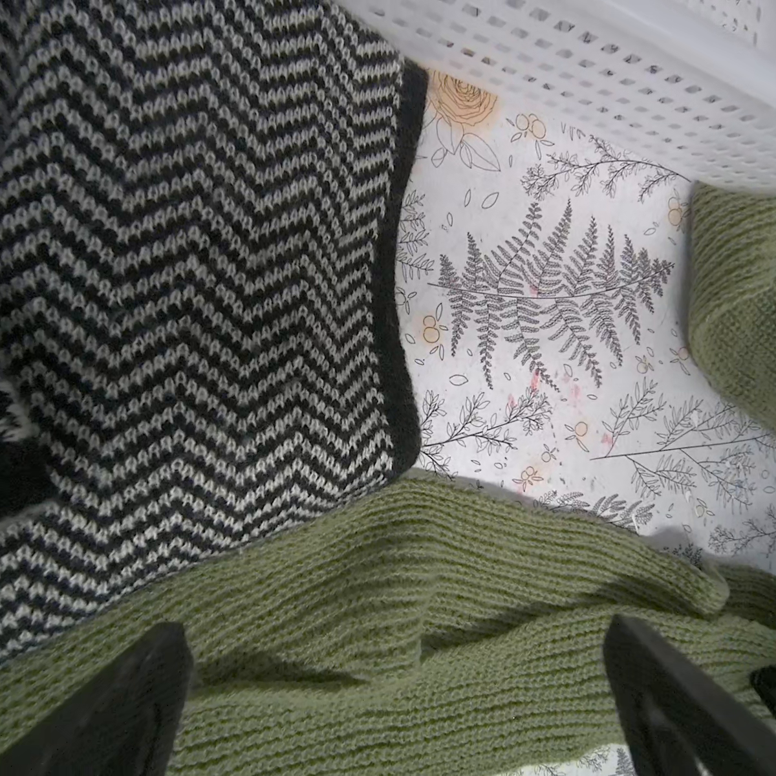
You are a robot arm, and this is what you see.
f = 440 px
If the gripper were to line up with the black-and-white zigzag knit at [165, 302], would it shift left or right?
left
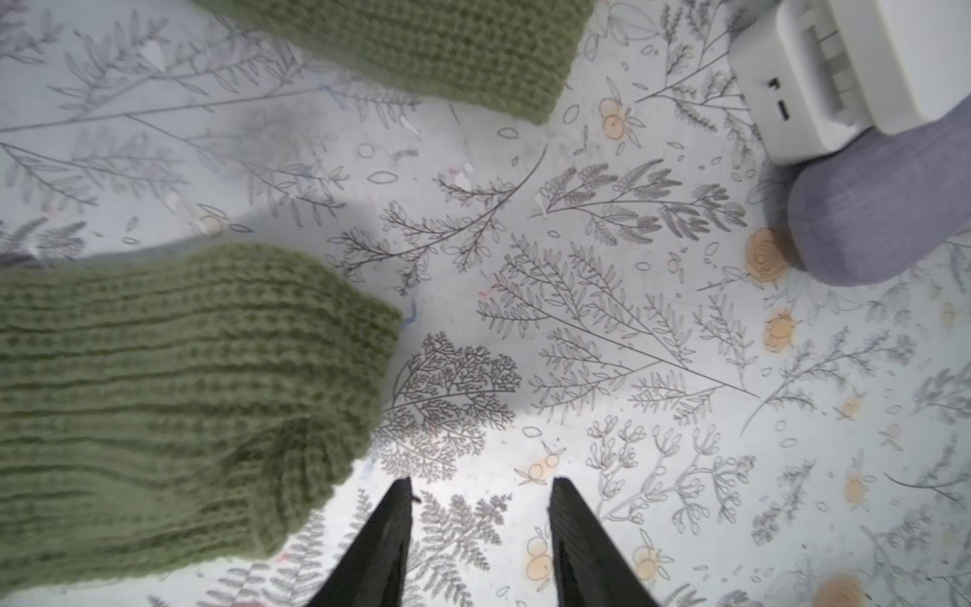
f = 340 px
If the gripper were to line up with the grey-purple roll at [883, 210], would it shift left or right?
right
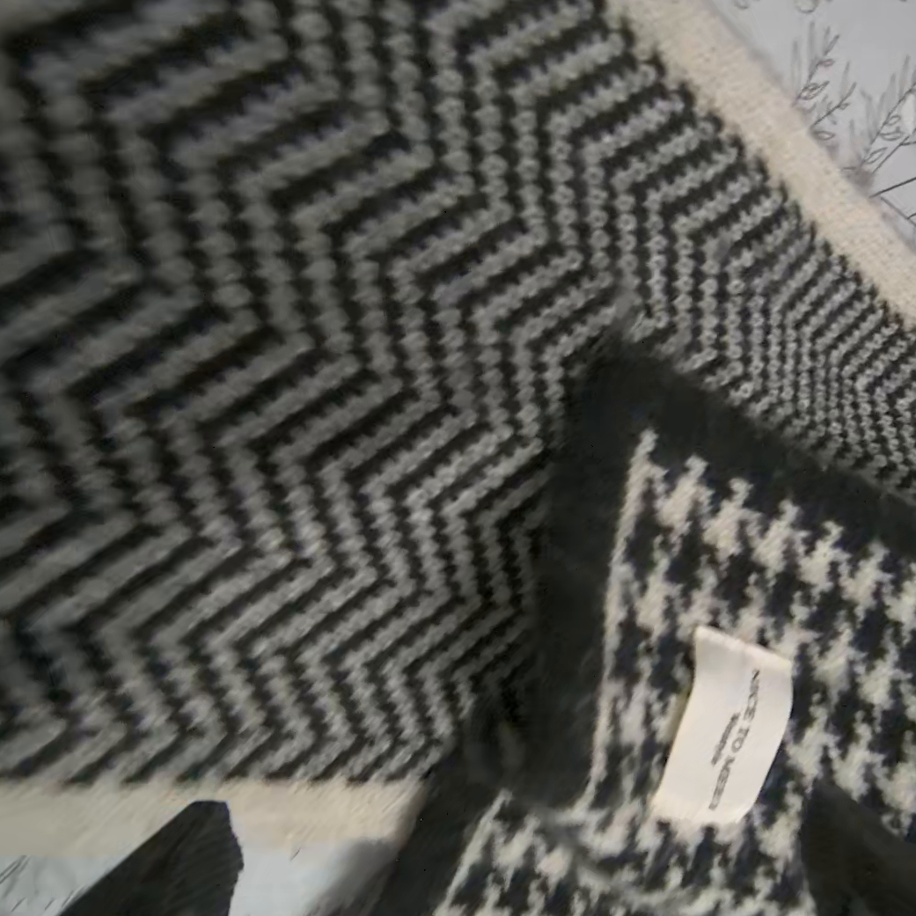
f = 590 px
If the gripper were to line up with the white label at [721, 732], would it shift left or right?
right
